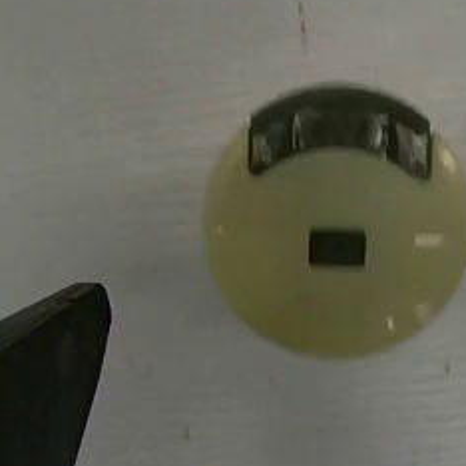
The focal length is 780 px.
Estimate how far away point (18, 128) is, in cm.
23.2
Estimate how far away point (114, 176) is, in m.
0.234
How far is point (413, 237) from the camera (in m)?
0.132
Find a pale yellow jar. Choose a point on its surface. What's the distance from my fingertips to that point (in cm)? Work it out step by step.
Where the fingertips would meet: pixel (316, 308), depth: about 14.9 cm
Pale yellow jar: pixel (339, 249), depth: about 13.1 cm
Forward = object depth - fingertip depth = 13.1 - 14.9 = -1.8 cm
Right of the fingertips: about 0.5 cm
Down from the fingertips: about -1.2 cm
Total distance = sqrt(forward^2 + right^2 + down^2) = sqrt((-1.8)^2 + 0.5^2 + (-1.2)^2) = 2.2 cm
